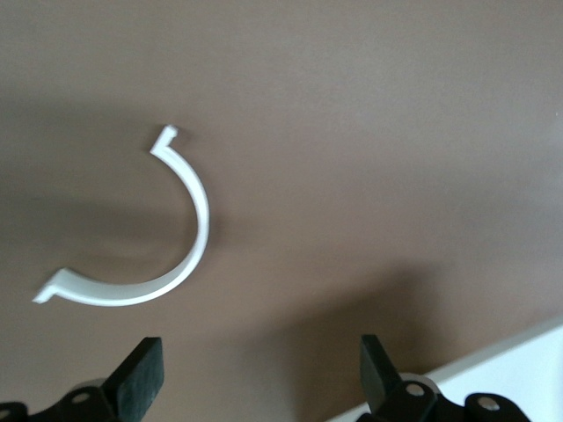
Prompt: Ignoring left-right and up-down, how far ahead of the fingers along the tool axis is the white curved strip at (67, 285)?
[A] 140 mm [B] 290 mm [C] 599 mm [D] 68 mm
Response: [A]

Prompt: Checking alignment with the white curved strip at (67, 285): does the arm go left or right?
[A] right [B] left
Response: [B]

